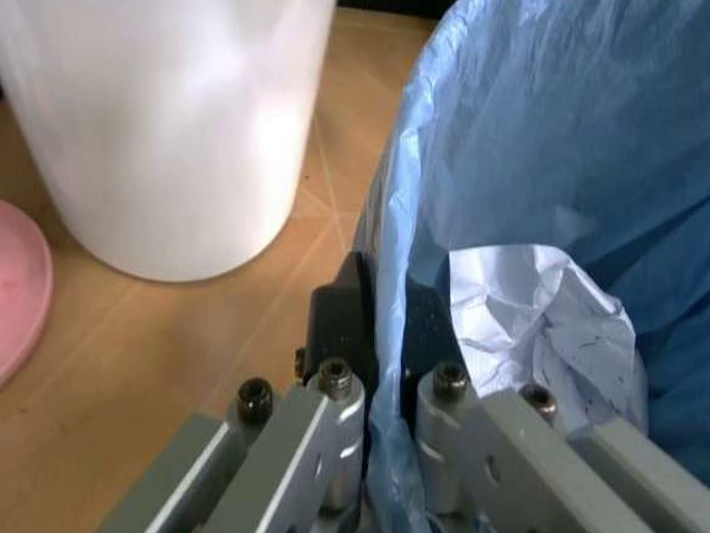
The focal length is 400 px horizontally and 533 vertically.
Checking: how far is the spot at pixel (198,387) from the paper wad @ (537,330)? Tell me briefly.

My estimate is 35 cm.

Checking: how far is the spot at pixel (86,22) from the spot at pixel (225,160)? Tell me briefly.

My estimate is 13 cm.

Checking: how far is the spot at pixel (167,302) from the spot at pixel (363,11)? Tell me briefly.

My estimate is 66 cm.

